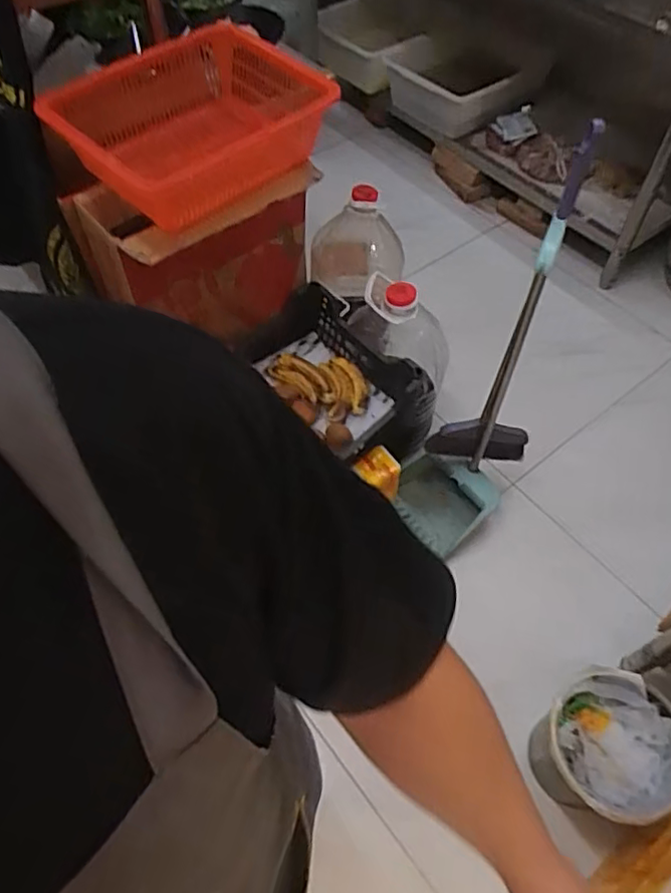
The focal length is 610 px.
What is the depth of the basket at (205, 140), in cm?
99.7
